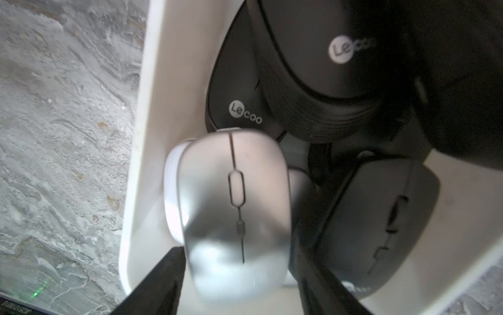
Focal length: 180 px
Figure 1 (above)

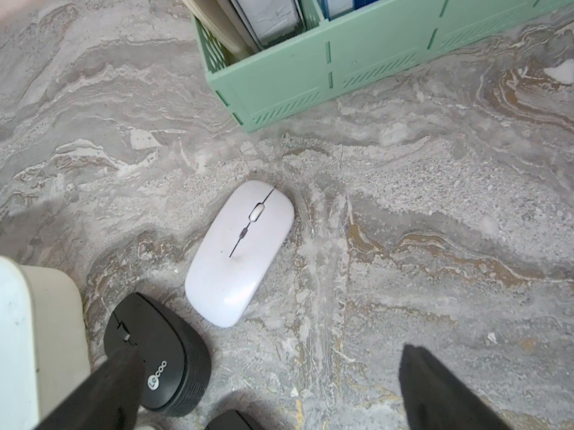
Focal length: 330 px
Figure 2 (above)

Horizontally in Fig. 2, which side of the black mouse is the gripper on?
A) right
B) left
A
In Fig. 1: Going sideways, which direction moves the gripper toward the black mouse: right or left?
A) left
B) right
B
